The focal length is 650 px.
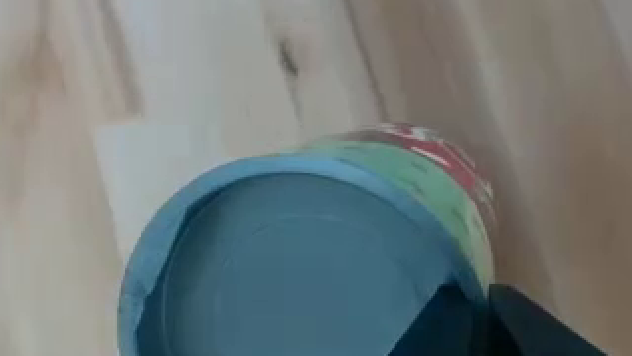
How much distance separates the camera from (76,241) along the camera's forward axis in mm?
232

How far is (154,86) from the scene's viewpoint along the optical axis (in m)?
0.232

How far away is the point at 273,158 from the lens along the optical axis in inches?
4.36

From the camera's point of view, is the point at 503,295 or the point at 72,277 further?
the point at 72,277

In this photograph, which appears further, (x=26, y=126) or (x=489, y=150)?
(x=26, y=126)

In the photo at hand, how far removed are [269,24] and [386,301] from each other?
13.4cm

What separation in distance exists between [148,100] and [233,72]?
0.031 metres

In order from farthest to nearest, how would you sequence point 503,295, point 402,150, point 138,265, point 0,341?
point 0,341 > point 402,150 > point 138,265 > point 503,295

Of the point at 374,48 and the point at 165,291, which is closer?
the point at 165,291

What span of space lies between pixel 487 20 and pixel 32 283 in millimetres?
177

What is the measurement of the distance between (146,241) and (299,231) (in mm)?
26

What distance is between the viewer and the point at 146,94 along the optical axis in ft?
0.762

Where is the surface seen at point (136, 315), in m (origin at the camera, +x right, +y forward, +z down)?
(-0.031, 0.119, 0.024)

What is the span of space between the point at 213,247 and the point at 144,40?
13.4cm

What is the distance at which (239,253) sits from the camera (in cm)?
12.1

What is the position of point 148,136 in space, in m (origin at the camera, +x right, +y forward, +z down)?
(-0.055, 0.230, -0.014)

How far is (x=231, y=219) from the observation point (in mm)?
120

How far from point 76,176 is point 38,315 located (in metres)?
0.049

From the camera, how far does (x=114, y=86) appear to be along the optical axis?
0.773 feet

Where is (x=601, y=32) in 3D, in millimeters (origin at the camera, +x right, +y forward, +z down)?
(90, 195, -46)

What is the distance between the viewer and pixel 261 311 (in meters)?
0.122

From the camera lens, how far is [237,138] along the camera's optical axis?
22.2cm

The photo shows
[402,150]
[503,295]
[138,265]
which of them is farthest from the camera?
[402,150]
